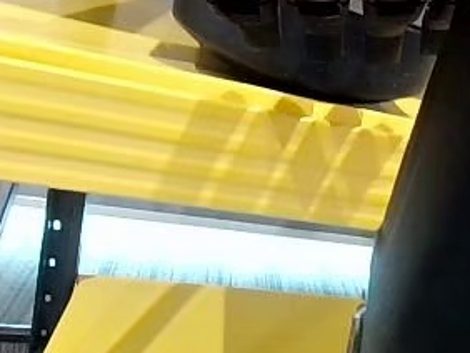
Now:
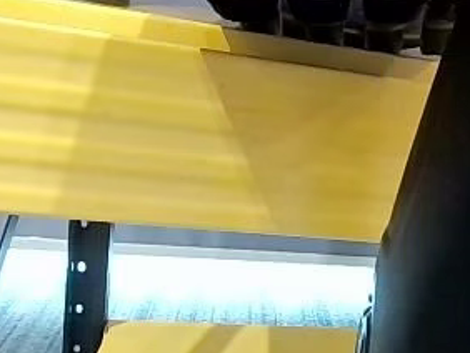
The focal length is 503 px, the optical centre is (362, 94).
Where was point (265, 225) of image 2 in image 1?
[246, 208]
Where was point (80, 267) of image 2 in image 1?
[56, 225]
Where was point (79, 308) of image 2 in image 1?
[52, 262]
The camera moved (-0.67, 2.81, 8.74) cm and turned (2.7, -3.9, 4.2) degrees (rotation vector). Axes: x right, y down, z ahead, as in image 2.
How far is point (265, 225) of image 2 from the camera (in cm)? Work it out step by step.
Same point in image 1: (246, 208)
Lens distortion: small
With the camera's turn undone = (246, 208) rotated by (-2.7, 3.9, -4.2) degrees = (290, 239)
Shift in x = 290 − 265 = 25 px
Pixels from centre = 290 − 362 = -72 px
Depth = (focal length × move right − pixels from centre × move ahead) / shift = (503 × (-0.67) − (-72) × 8.74) / 25 = (-337.01 − (-629.28)) / 25 = 292.27 / 25 = 11.7 cm
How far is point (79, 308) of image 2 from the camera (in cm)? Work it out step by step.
Same point in image 1: (52, 262)
Lens distortion: small
With the camera's turn undone = (52, 262) rotated by (-2.7, 3.9, -4.2) degrees = (106, 303)
Shift in x = 106 − 79 = 27 px
Pixels from centre = 106 − 362 = -256 px
Depth = (focal length × move right − pixels from centre × move ahead) / shift = (503 × (-0.67) − (-256) × 8.74) / 27 = (-337.01 − (-2237.44)) / 27 = 1900.43 / 27 = 70.4 cm
